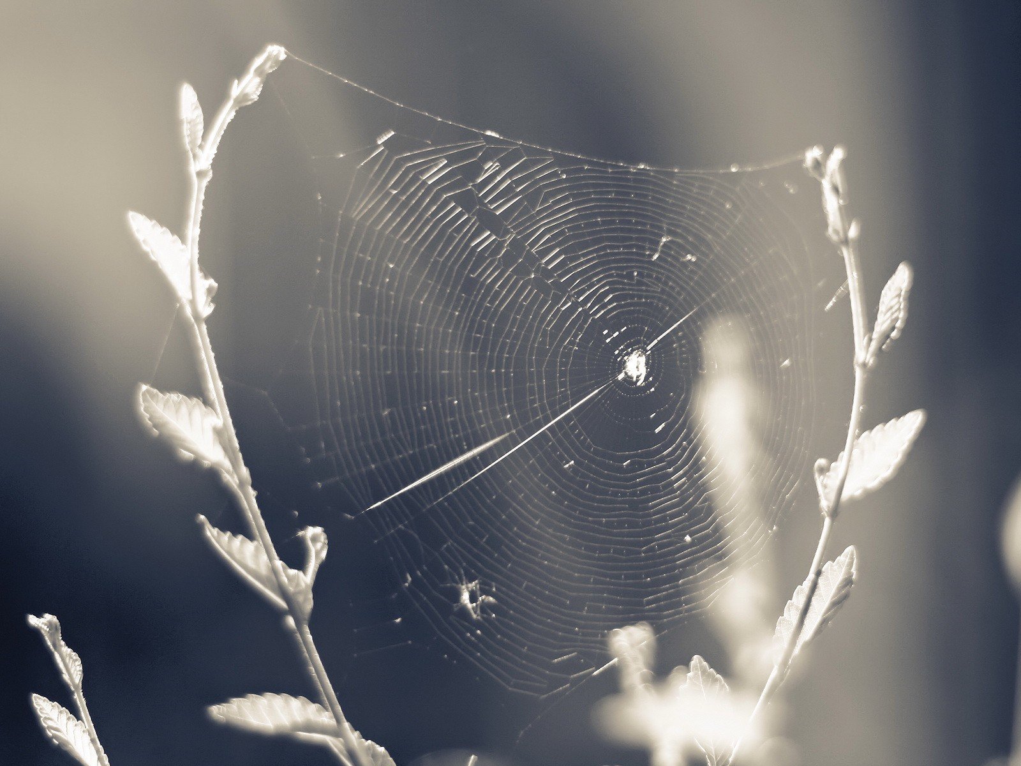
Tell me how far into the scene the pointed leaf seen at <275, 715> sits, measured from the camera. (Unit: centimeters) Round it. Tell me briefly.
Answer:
Around 17 cm.
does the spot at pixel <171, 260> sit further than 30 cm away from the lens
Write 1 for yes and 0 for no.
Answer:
0
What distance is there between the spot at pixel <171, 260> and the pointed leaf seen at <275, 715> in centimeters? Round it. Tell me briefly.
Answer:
Best guess: 8 cm.
